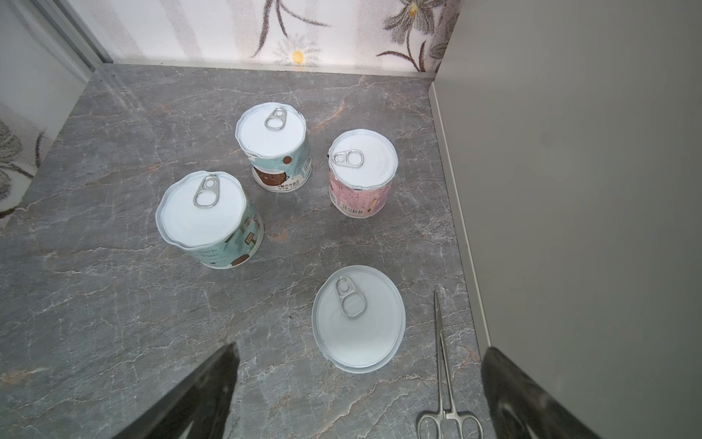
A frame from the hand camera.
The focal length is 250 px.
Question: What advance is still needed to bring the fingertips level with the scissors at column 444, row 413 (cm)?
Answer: I'd say 6.2 cm.

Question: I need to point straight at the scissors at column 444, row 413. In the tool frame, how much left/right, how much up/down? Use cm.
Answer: Move the gripper 8.0 cm right and 16.4 cm down.

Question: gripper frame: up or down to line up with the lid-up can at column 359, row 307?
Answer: Shift down.

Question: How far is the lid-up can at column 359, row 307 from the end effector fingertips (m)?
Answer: 0.106 m away.

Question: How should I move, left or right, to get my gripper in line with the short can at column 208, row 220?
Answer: Easy: left.

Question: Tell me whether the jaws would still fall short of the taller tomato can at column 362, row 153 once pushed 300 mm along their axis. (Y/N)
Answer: N

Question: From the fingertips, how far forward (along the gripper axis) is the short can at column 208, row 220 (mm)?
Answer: Roughly 133 mm.

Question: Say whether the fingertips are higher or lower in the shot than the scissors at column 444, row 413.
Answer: The fingertips are higher in the shot.

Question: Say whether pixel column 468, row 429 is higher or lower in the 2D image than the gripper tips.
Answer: Pixel column 468, row 429 is lower in the 2D image.

